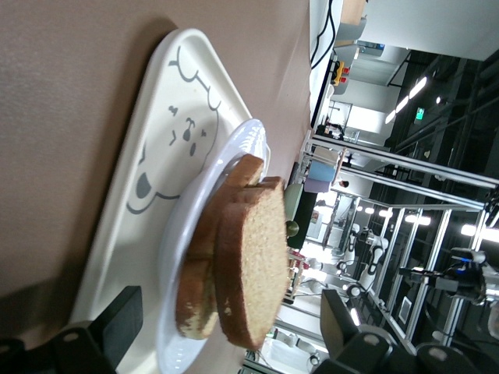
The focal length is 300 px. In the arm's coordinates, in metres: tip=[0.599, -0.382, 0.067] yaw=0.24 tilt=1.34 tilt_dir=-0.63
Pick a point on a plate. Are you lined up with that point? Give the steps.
Plate: at (177, 351)
Spot straight below the gripper: (120, 263)
Gap right in the picture: about -0.026 m, after correcting for the viewing angle (in raw pixels, the point is right of the landing spot)
Gap up in the picture: about -0.083 m
Picture right, in the arm's axes = (cos(yaw), sin(yaw)) = (cos(0.24), sin(0.24)) = (0.971, 0.238)
Picture up, in the arm's axes = (-sin(yaw), cos(yaw)) = (-0.238, 0.971)
Move = gap right * picture right + gap up * picture up = -0.026 * (0.971, 0.238) + (-0.083) * (-0.238, 0.971) = (-0.005, -0.087) m
Target = tip + move = (0.599, -0.382) + (-0.005, -0.087) = (0.594, -0.469) m
Length of the move = sqrt((-0.005)^2 + (-0.087)^2) = 0.087 m
Lined up (within 0.02 m)? 0.087 >= 0.02, so no
